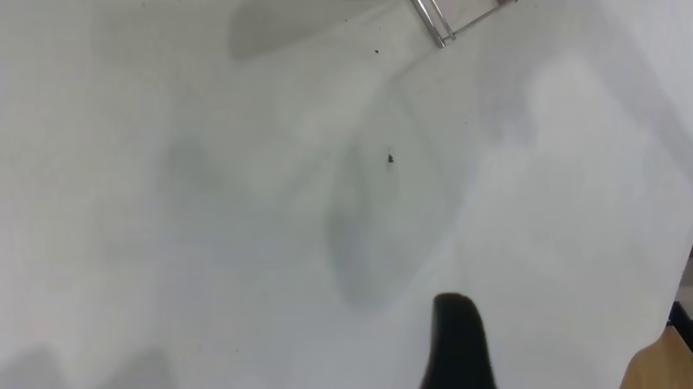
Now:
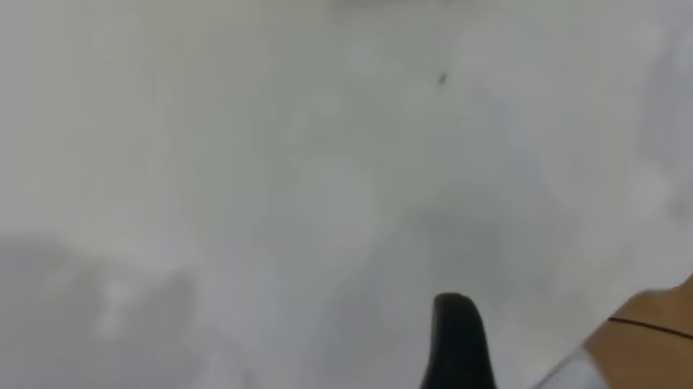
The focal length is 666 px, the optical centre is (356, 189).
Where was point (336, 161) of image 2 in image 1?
[291, 305]
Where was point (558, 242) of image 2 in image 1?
[551, 322]
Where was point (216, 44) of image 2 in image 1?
[85, 178]
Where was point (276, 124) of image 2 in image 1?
[200, 277]
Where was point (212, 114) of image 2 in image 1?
[99, 291]
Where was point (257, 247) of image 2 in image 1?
out of view
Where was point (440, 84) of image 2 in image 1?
[391, 163]
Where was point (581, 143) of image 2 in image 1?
[544, 196]
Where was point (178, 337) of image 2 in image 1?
out of view
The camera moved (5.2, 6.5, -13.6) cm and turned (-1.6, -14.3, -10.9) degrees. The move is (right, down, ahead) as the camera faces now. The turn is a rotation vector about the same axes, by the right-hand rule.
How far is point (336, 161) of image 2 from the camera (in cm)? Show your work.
Same point in image 1: (291, 305)
Lens distortion: small
Corrected for the turn = (291, 305) rotated by (1.6, 14.3, 10.9) degrees = (438, 288)
Disparity in y = 288 - 161 = 127 px
Pixels from centre = 288 - 189 = 99 px
Depth = (focal length * move down - pixels from centre * move ahead) / disparity = (666 * 6.5 - 99 * (-13.6)) / 127 = (4329 - (-1346.4)) / 127 = 5675.4 / 127 = 44.7 cm
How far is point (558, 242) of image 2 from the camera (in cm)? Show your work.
Same point in image 1: (551, 322)
Lens distortion: small
Corrected for the turn = (551, 322) rotated by (1.6, 14.3, 10.9) degrees = (715, 371)
Disparity in x = 715 - 558 = 157 px
Pixels from centre = 715 - 356 = 359 px
Depth = (focal length * move right - pixels from centre * move ahead) / disparity = (666 * 5.2 - 359 * (-13.6)) / 157 = (3463.2 - (-4882.4)) / 157 = 8345.6 / 157 = 53.2 cm
